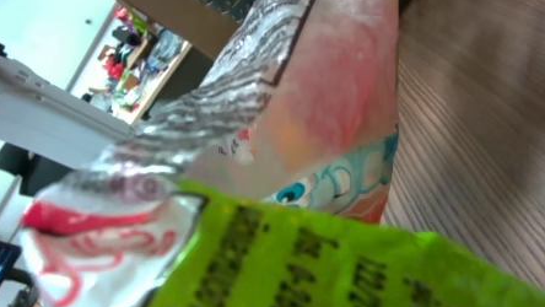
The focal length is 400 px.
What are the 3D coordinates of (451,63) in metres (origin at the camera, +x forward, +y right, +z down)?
(0.421, 0.192, -0.097)

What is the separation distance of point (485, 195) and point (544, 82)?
10.8 cm

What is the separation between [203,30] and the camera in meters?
0.851

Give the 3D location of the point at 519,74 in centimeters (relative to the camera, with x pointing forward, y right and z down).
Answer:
(34.9, 22.3, -7.1)

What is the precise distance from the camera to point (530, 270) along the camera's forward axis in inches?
10.83

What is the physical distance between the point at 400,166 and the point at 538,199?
141 millimetres

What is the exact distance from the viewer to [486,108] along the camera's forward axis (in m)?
0.362

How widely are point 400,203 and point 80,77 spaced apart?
2288mm

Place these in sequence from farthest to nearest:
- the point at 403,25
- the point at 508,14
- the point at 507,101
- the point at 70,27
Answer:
the point at 70,27
the point at 403,25
the point at 508,14
the point at 507,101

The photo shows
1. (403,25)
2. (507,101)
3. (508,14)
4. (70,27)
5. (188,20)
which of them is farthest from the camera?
(70,27)

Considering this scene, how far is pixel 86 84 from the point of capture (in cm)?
230.3

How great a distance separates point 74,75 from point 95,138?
214.9 cm

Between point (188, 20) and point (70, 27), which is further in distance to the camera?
point (70, 27)

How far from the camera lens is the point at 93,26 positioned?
219.4cm

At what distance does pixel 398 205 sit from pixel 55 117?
0.329 m

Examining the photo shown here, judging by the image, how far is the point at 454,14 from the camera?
448 mm

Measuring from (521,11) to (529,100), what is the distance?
0.347 ft

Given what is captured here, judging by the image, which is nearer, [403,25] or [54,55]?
[403,25]

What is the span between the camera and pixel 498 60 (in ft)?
1.226

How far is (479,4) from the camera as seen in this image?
425mm

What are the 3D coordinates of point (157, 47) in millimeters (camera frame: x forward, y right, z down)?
(2030, -575, -534)

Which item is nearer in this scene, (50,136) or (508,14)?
(50,136)

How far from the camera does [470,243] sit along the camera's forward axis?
0.319 meters
